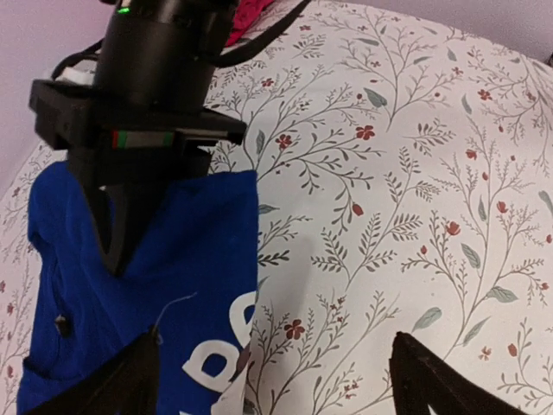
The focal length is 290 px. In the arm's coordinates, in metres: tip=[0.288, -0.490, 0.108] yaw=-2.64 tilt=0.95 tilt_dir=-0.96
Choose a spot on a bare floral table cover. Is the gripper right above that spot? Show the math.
Bare floral table cover: pixel (398, 146)
Going straight down, the gripper lands at: (298, 351)
Offset right in the image: about 0.097 m
Offset up in the image: about 0.161 m
Image right, in the arm's axes = (cos(yaw), sin(yaw)) = (cos(-2.64), sin(-2.64)) = (-0.877, -0.481)
Image up, in the arm's axes = (-sin(yaw), cos(yaw)) = (0.481, -0.877)
Move = offset right * image right + offset up * image up = 0.097 * (-0.877, -0.481) + 0.161 * (0.481, -0.877) = (-0.008, -0.188) m
Goal = tip + move = (0.288, -0.490) + (-0.008, -0.188) = (0.280, -0.678) m
Distance to move = sqrt((-0.008)^2 + (-0.188)^2) = 0.188 m
Lined up (within 0.02 m)? 0.188 >= 0.02, so no
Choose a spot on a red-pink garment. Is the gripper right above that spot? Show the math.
Red-pink garment: pixel (243, 19)
Going straight down, the gripper lands at: (298, 351)
Offset right in the image: about -0.052 m
Offset up in the image: about 0.386 m
Image right, in the arm's axes = (cos(yaw), sin(yaw)) = (cos(-2.64), sin(-2.64)) = (-0.877, -0.481)
Image up, in the arm's axes = (-sin(yaw), cos(yaw)) = (0.481, -0.877)
Move = offset right * image right + offset up * image up = -0.052 * (-0.877, -0.481) + 0.386 * (0.481, -0.877) = (0.231, -0.314) m
Goal = tip + move = (0.288, -0.490) + (0.231, -0.314) = (0.519, -0.804) m
Distance to move = sqrt(0.231^2 + (-0.314)^2) = 0.390 m
Lined up (within 0.02 m)? 0.390 >= 0.02, so no
